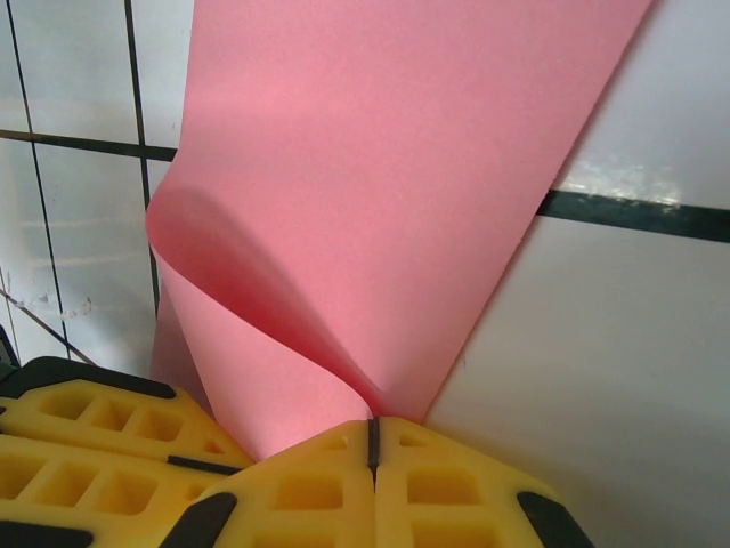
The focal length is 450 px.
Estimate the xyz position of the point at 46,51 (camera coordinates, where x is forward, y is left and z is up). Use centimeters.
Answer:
(16.8, 12.0, 8.6)

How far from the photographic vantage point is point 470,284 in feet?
0.26

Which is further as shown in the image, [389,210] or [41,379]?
[41,379]

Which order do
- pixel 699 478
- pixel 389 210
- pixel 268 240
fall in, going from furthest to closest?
pixel 268 240, pixel 389 210, pixel 699 478

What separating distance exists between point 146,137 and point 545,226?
12.1cm

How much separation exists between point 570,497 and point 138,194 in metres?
0.14

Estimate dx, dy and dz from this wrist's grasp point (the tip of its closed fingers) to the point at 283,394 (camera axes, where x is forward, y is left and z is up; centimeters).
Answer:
(1.3, 2.1, 0.7)

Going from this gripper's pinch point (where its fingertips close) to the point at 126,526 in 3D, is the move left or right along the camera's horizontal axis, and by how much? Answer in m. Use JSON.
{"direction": "left", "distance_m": 0.050}

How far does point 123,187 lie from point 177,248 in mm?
47

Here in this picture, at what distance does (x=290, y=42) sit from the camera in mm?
92

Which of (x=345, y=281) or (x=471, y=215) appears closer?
(x=471, y=215)

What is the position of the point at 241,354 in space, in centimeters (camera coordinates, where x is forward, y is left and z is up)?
(11.2, 3.1, -1.9)

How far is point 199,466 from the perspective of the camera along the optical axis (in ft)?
0.35

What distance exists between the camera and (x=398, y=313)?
89 millimetres

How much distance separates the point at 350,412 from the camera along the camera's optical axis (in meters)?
0.10

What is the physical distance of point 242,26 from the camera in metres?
0.10

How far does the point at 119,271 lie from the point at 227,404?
84 millimetres

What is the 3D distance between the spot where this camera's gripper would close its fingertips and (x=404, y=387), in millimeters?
14

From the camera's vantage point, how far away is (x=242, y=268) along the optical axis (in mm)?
114

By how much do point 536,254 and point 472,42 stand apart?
0.03 meters

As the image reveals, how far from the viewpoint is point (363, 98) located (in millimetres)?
84

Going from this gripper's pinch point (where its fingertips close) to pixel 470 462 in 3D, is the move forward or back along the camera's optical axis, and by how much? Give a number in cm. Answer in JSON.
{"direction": "back", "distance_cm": 2.2}

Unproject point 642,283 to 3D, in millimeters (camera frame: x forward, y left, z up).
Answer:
(62, -38, -1)

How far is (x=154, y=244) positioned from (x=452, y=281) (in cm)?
9.0

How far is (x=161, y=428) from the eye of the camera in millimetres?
120

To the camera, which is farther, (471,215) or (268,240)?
(268,240)

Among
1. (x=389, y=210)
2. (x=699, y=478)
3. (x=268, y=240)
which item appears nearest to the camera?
(x=699, y=478)
